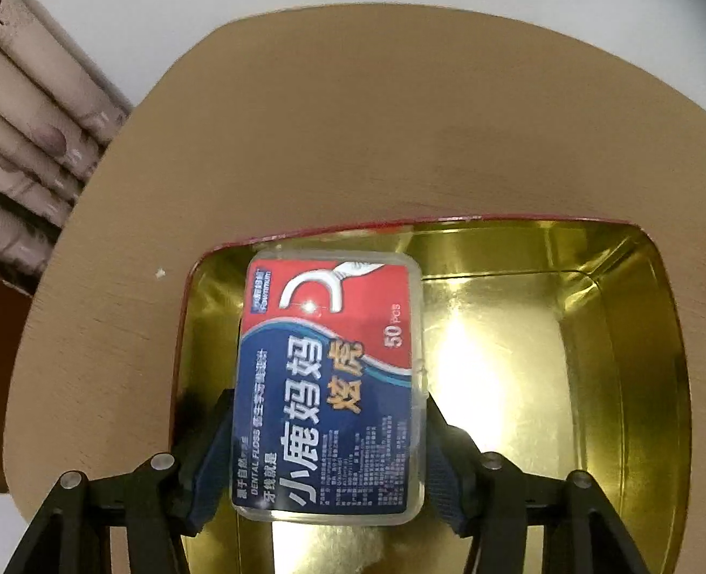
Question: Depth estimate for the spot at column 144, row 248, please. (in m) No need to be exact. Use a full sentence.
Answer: Measured from the camera, the spot at column 144, row 248 is 0.15 metres away.

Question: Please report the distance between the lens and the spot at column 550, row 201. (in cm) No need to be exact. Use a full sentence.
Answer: From where the picture was taken, the spot at column 550, row 201 is about 13 centimetres away.

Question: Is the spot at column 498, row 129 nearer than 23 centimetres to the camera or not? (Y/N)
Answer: Y.

